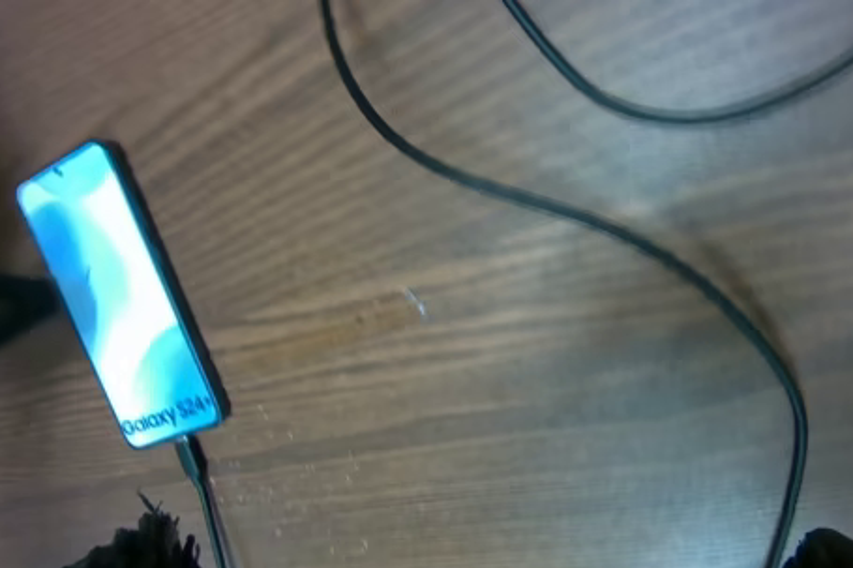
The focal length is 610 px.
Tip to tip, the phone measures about 156 mm.
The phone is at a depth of 314 mm.
